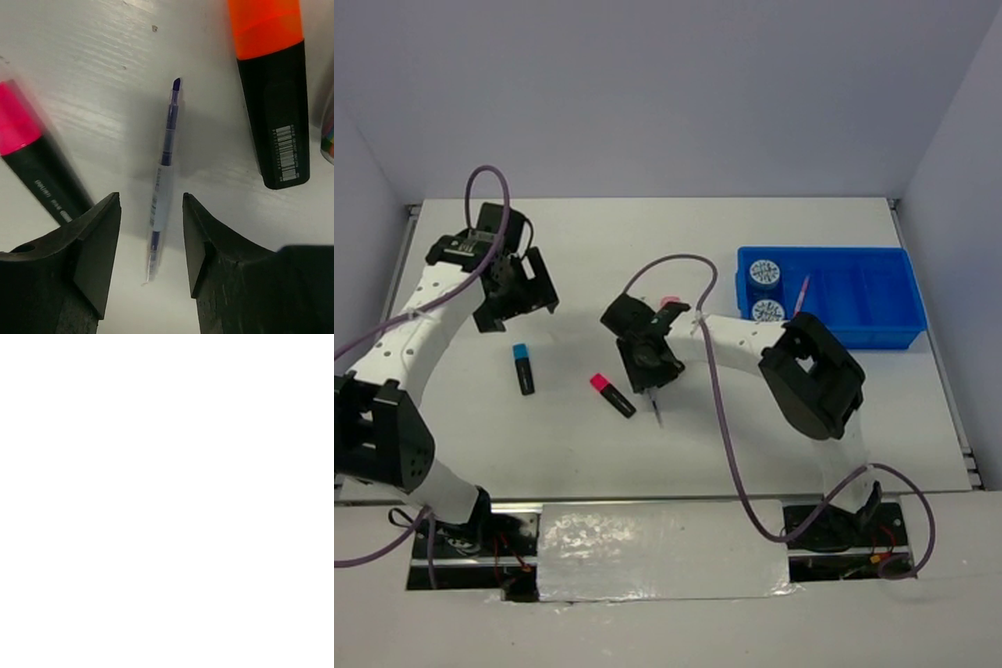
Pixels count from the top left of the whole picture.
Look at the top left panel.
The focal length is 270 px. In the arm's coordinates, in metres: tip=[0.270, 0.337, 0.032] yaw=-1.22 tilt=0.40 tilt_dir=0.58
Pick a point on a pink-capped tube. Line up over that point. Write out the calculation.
Pink-capped tube: at (40, 157)
Spot straight below the gripper: (154, 183)
Error right in the image: about -0.060 m
Error up in the image: about 0.022 m
Image right, in the arm's axes = (cos(yaw), sin(yaw)) = (cos(-1.22), sin(-1.22)) = (0.344, -0.939)
Image up, in the arm's axes = (-sin(yaw), cos(yaw)) = (0.939, 0.344)
Move = error right * image right + error up * image up = -0.060 * (0.344, -0.939) + 0.022 * (0.939, 0.344) = (0.000, 0.064) m
Goal = tip + move = (0.270, 0.337) + (0.000, 0.064) = (0.270, 0.401) m
Length of the move = sqrt(0.000^2 + 0.064^2) = 0.064 m
Already lined up (within 0.02 m)? 0.064 >= 0.02, so no
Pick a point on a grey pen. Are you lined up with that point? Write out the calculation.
Grey pen: at (162, 181)
Spot straight below the gripper: (154, 183)
Error right in the image: about 0.005 m
Error up in the image: about 0.001 m
Image right, in the arm's axes = (cos(yaw), sin(yaw)) = (cos(-1.22), sin(-1.22)) = (0.344, -0.939)
Image up, in the arm's axes = (-sin(yaw), cos(yaw)) = (0.939, 0.344)
Move = error right * image right + error up * image up = 0.005 * (0.344, -0.939) + 0.001 * (0.939, 0.344) = (0.003, -0.004) m
Goal = tip + move = (0.270, 0.337) + (0.003, -0.004) = (0.273, 0.333) m
Length of the move = sqrt(0.003^2 + (-0.004)^2) = 0.005 m
Lined up (within 0.02 m)? 0.005 < 0.02, so yes
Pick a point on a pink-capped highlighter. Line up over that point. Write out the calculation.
Pink-capped highlighter: at (26, 157)
Spot straight below the gripper: (154, 183)
Error right in the image: about -0.066 m
Error up in the image: about 0.023 m
Image right, in the arm's axes = (cos(yaw), sin(yaw)) = (cos(-1.22), sin(-1.22)) = (0.344, -0.939)
Image up, in the arm's axes = (-sin(yaw), cos(yaw)) = (0.939, 0.344)
Move = error right * image right + error up * image up = -0.066 * (0.344, -0.939) + 0.023 * (0.939, 0.344) = (-0.001, 0.070) m
Goal = tip + move = (0.270, 0.337) + (-0.001, 0.070) = (0.269, 0.407) m
Length of the move = sqrt((-0.001)^2 + 0.070^2) = 0.070 m
Already lined up (within 0.02 m)? 0.070 >= 0.02, so no
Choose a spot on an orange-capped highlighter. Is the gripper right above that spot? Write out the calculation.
Orange-capped highlighter: at (270, 91)
Spot straight below the gripper: (154, 183)
Error right in the image: about 0.053 m
Error up in the image: about 0.060 m
Image right, in the arm's axes = (cos(yaw), sin(yaw)) = (cos(-1.22), sin(-1.22)) = (0.344, -0.939)
Image up, in the arm's axes = (-sin(yaw), cos(yaw)) = (0.939, 0.344)
Move = error right * image right + error up * image up = 0.053 * (0.344, -0.939) + 0.060 * (0.939, 0.344) = (0.075, -0.029) m
Goal = tip + move = (0.270, 0.337) + (0.075, -0.029) = (0.345, 0.308) m
Length of the move = sqrt(0.075^2 + (-0.029)^2) = 0.080 m
Lined up (within 0.02 m)? 0.080 >= 0.02, so no
